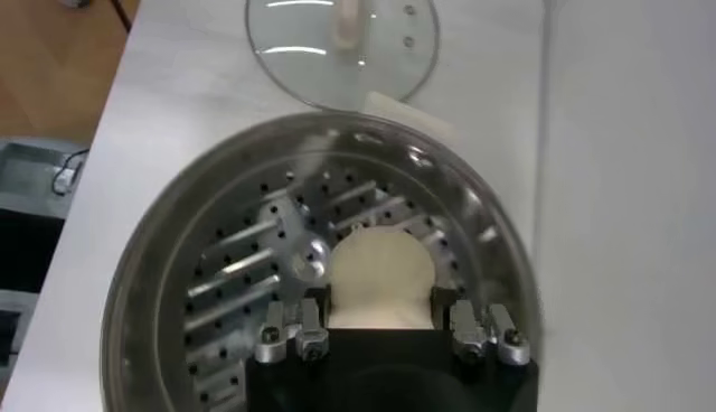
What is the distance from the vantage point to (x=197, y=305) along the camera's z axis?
11.71 inches

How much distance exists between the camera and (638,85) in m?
0.46

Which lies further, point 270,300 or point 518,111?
point 518,111

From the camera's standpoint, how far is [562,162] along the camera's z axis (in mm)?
519

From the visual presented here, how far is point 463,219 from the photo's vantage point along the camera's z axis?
1.024ft

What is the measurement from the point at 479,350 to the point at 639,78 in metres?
0.49

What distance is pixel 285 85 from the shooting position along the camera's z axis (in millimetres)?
501

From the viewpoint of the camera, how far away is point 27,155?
3.065 ft

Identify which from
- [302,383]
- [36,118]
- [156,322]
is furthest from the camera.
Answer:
[36,118]

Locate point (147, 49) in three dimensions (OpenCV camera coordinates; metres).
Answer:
(-0.286, -0.210, 0.483)

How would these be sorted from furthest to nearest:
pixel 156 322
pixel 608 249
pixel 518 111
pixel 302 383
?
pixel 518 111 > pixel 608 249 > pixel 156 322 > pixel 302 383

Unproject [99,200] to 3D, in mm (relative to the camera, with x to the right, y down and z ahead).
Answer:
(-317, -8, 438)

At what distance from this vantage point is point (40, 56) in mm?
1154

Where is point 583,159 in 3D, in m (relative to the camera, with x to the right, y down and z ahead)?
(0.301, -0.065, 0.496)

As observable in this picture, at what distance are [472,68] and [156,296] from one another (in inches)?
20.21

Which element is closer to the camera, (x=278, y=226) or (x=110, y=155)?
(x=278, y=226)

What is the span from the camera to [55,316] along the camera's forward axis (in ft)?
1.33

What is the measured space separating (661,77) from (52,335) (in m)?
0.76

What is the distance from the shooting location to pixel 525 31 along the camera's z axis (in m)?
0.59

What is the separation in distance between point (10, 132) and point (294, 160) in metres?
1.27

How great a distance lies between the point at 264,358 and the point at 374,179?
22.4cm

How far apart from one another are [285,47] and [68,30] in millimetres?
1136

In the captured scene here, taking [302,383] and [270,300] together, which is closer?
[302,383]
